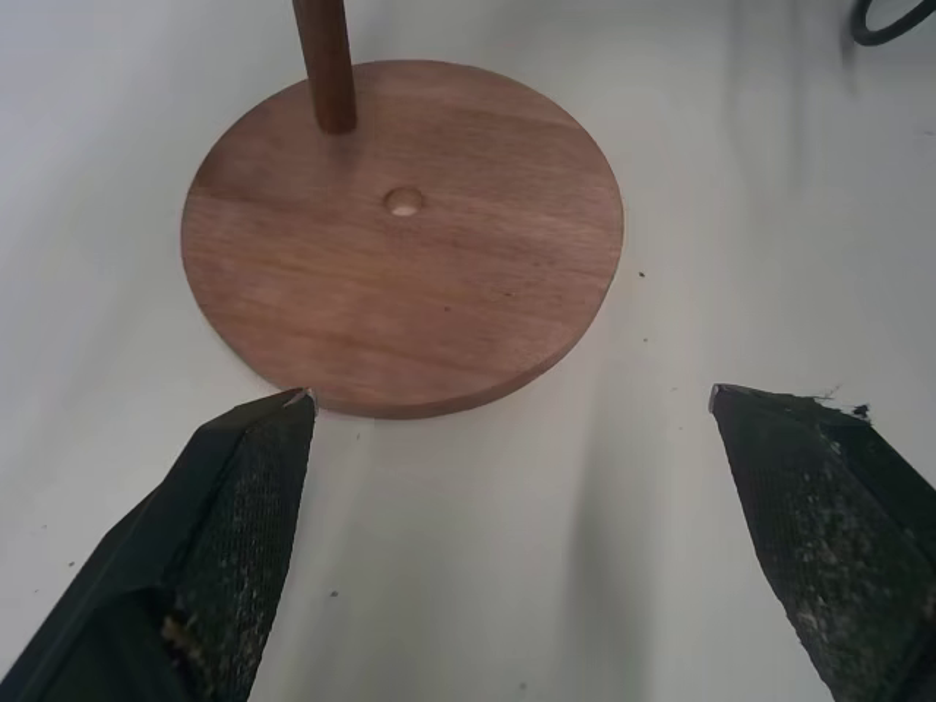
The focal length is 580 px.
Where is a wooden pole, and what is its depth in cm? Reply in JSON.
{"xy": [340, 116], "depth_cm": 19.0}
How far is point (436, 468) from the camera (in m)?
0.157
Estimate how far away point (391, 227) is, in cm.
17.8
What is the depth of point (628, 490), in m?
0.156
